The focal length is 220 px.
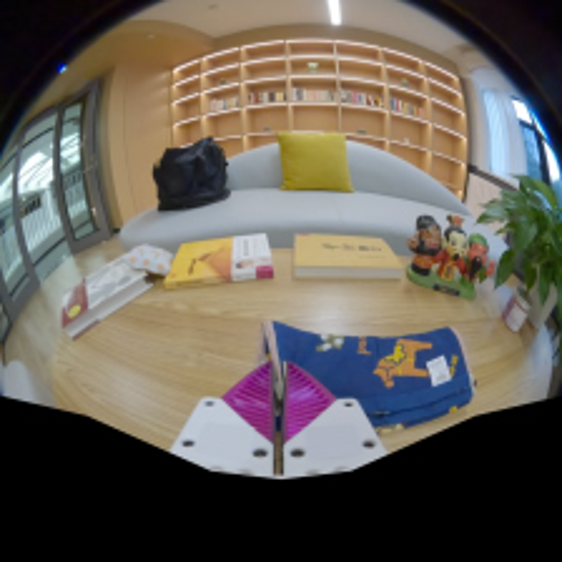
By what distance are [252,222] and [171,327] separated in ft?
1.864

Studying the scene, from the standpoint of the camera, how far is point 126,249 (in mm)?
819

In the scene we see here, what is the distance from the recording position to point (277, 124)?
2183 millimetres

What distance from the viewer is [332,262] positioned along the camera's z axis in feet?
1.252

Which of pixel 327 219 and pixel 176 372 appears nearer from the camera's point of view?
pixel 176 372

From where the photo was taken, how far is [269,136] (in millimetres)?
2272

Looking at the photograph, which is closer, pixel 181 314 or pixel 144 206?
pixel 181 314

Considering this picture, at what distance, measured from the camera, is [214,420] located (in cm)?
8.0

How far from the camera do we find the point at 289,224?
78.0 cm

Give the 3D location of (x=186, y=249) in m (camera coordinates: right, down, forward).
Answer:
(-0.210, -0.068, 0.454)

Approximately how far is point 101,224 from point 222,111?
1.954m

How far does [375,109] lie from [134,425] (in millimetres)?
2895

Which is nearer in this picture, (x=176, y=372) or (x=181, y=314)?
(x=176, y=372)

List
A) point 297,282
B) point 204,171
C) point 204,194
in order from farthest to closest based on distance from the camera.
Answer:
point 204,194
point 204,171
point 297,282

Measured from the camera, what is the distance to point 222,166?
952 mm

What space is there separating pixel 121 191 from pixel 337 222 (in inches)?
89.43

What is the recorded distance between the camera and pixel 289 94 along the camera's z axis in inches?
71.90

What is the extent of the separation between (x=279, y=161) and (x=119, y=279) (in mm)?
1118

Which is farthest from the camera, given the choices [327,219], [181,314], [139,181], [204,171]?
[139,181]

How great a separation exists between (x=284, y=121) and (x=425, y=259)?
103.04 inches

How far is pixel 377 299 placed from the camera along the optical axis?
0.334 m

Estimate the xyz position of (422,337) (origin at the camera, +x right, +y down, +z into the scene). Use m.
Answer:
(0.182, 0.074, 0.232)

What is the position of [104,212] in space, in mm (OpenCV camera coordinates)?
(-1906, -732, 1671)
